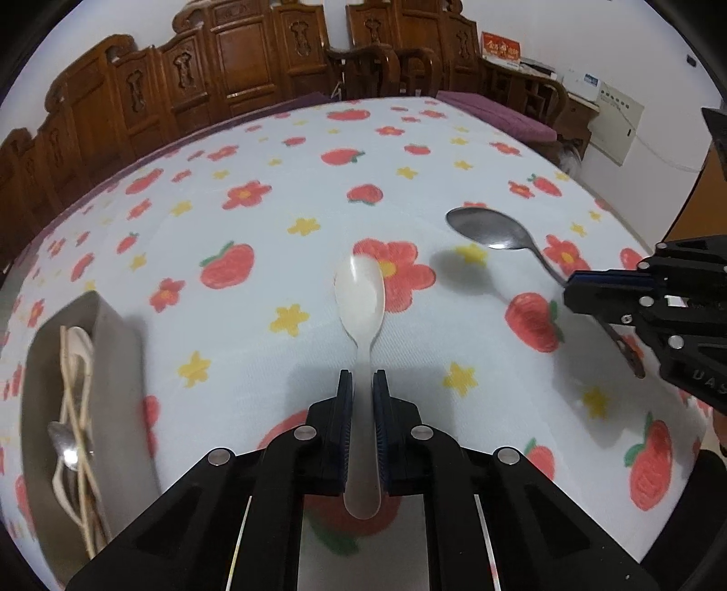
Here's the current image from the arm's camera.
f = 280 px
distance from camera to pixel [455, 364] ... 15.8 cm
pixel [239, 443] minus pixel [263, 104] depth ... -70.4 cm
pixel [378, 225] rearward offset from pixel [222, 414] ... 8.7 cm
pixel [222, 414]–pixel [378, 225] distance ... 18.5 cm
